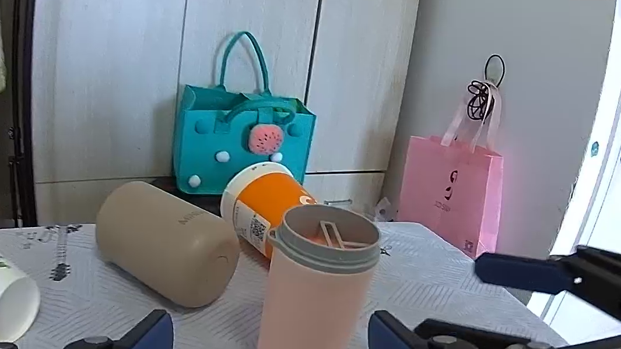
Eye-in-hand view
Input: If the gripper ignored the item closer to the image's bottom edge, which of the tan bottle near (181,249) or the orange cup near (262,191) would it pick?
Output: The orange cup.
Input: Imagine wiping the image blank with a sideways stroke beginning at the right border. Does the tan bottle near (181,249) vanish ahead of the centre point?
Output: No.
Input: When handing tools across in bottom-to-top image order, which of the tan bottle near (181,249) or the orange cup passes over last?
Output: The orange cup.
